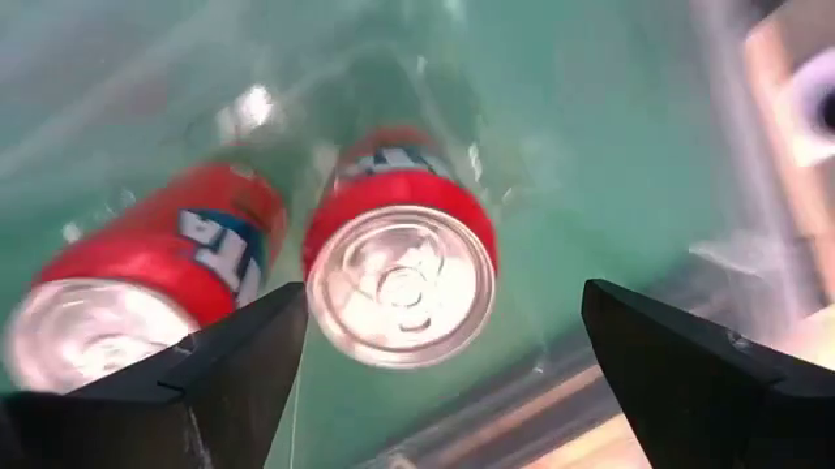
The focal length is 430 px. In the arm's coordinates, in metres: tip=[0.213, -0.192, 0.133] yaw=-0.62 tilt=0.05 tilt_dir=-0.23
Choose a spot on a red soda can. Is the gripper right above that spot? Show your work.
Red soda can: pixel (397, 280)
Where the gripper would land: (446, 273)
Offset right in the image ≈ -0.015 m
Offset up in the image ≈ -0.002 m
Image right, in the arm's axes = (cos(yaw), sin(yaw)) = (cos(-0.62), sin(-0.62)) = (0.814, -0.581)
Image up, in the arm's axes = (-sin(yaw), cos(yaw)) = (0.581, 0.814)
Move = offset right · image right + offset up · image up = -0.015 · (0.814, -0.581) + (-0.002) · (0.581, 0.814) = (-0.013, 0.007) m
Target = tip + move = (0.213, -0.192) + (-0.013, 0.007) = (0.200, -0.185) m
Distance to move = √((-0.013)² + 0.007²) = 0.015 m
Lined up (within 0.02 m)? 0.015 < 0.02, so yes
